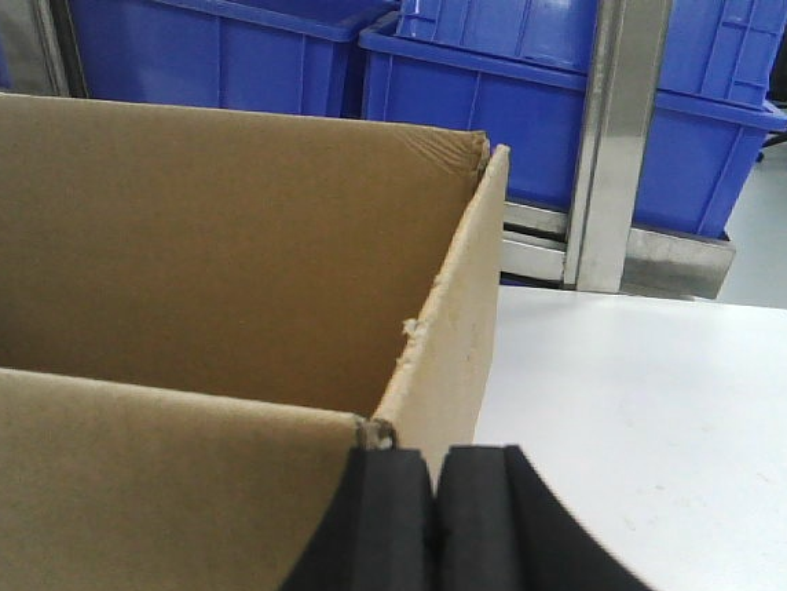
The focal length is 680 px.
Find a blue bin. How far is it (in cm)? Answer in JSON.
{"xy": [271, 55], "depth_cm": 74.3}
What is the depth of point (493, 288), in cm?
39.0
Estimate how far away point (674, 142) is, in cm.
74.1
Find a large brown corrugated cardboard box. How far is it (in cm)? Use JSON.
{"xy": [208, 276], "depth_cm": 44.2}
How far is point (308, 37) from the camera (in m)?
0.725
